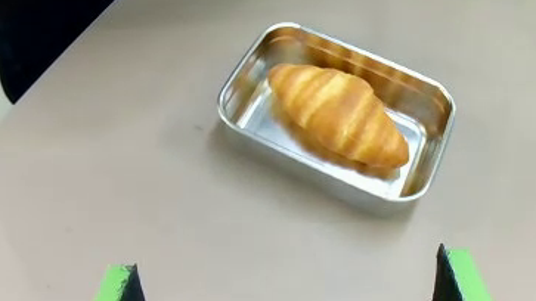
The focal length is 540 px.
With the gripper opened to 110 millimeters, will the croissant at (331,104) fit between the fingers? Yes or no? Yes.
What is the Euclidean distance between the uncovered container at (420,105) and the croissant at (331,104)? 86 millimeters.
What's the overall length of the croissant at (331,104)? 139 millimeters.
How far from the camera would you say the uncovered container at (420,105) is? 478 millimeters.
